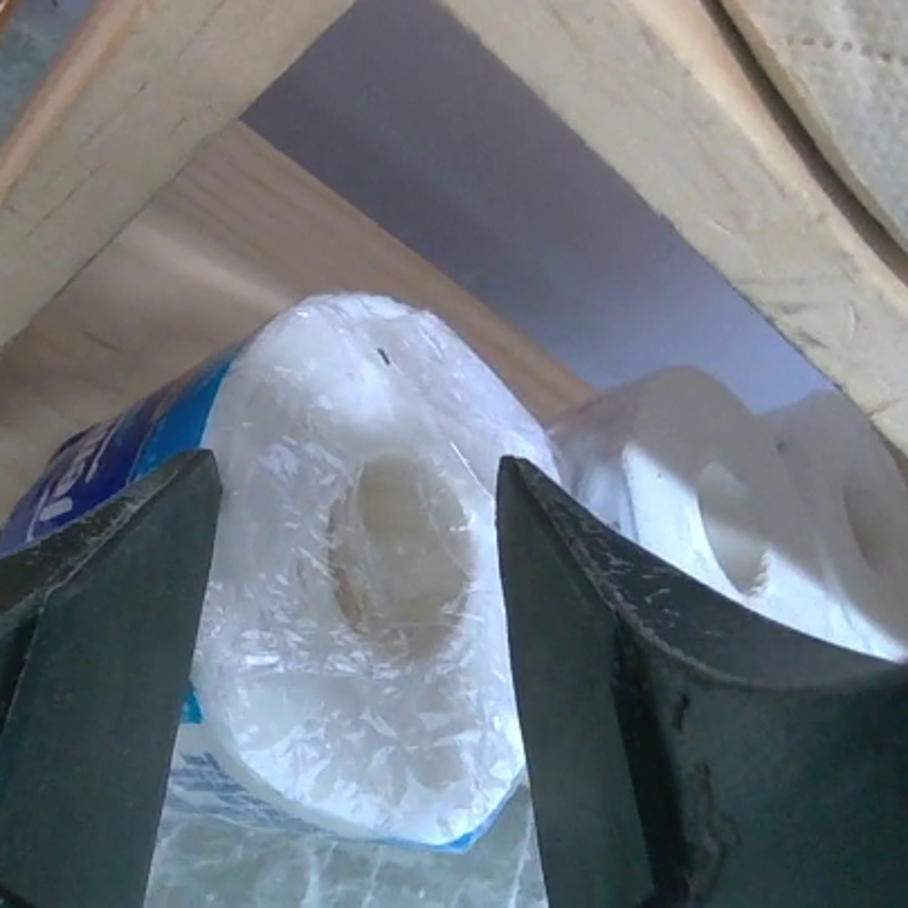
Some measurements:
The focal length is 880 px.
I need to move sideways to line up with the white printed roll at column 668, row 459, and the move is 79 millimeters right.
